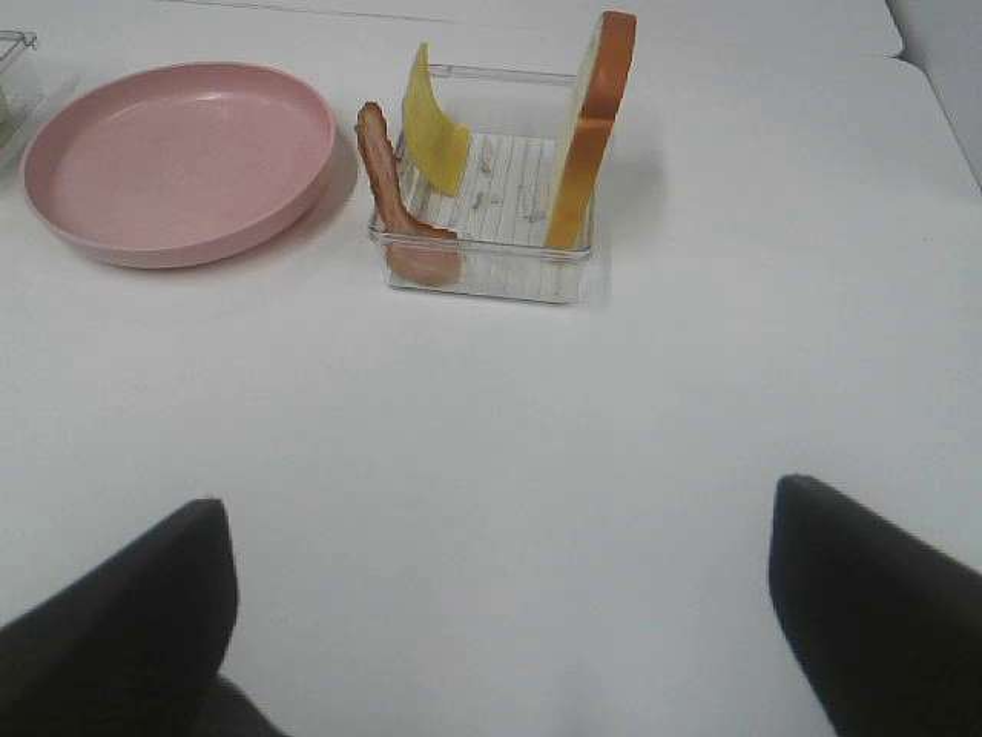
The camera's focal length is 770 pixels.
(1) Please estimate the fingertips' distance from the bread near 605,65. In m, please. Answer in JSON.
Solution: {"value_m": 0.353}
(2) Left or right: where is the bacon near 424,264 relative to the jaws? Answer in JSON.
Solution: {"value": "left"}
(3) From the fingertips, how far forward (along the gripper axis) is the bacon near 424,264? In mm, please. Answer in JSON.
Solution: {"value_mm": 349}
